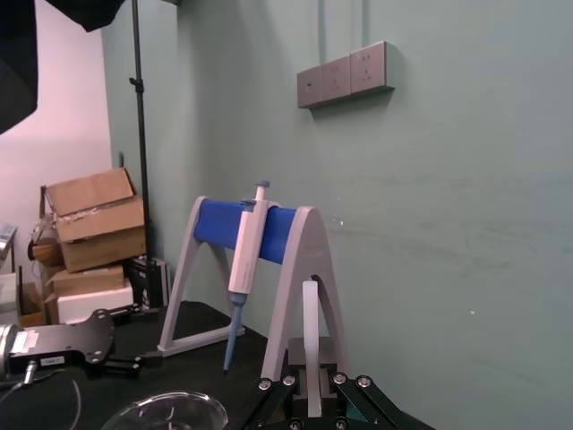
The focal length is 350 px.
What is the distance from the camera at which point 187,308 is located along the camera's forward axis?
834mm

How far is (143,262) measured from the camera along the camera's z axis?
1.709 meters

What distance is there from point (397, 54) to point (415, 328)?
0.564 metres

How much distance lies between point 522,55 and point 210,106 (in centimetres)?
101.1

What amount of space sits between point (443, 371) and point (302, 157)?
0.599 meters

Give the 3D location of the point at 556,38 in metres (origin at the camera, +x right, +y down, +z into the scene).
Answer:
(0.391, -0.268, 0.514)

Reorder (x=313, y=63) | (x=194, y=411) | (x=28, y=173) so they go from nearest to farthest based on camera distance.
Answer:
1. (x=194, y=411)
2. (x=313, y=63)
3. (x=28, y=173)

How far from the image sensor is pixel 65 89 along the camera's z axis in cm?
216.8

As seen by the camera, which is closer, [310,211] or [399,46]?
[310,211]

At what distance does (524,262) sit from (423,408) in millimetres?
382

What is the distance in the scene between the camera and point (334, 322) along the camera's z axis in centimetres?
45.3

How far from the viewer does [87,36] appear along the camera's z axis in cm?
221.7

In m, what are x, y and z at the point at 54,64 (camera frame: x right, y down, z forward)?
(-1.430, -0.945, 2.116)

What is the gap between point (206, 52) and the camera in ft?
4.219

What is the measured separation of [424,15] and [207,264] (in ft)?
3.908

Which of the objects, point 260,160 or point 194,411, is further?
point 260,160

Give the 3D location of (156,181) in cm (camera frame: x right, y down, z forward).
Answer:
(-67.7, -19.9, 178.1)

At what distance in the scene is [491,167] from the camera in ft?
1.956

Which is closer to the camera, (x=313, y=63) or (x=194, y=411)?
(x=194, y=411)

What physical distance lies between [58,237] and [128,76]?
3.271ft

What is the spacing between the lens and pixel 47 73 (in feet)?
6.878

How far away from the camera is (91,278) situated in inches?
63.35

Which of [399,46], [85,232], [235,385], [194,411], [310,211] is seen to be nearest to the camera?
[194,411]
